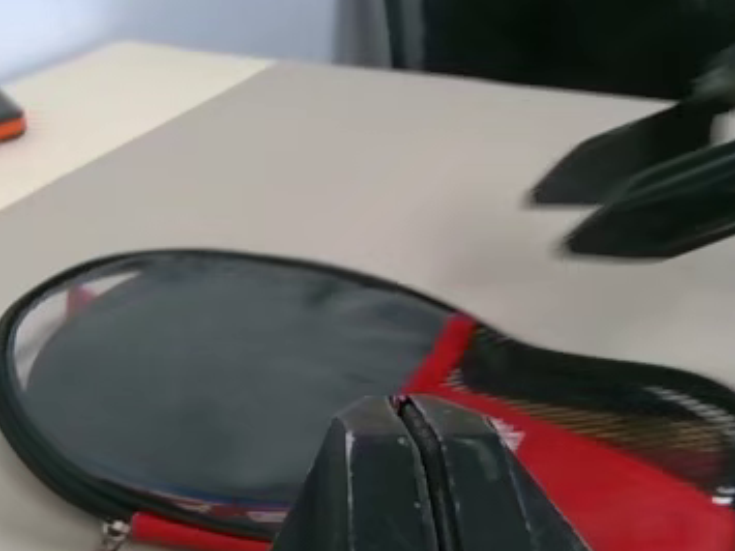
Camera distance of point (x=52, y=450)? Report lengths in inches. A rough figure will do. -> 11 inches
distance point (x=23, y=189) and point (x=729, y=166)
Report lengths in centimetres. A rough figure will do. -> 46 centimetres
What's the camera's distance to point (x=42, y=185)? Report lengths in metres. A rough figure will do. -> 0.55 metres
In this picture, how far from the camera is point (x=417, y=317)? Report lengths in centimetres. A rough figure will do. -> 36 centimetres
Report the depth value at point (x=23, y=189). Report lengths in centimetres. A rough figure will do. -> 55 centimetres
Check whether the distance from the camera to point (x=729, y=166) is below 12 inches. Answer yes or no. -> yes
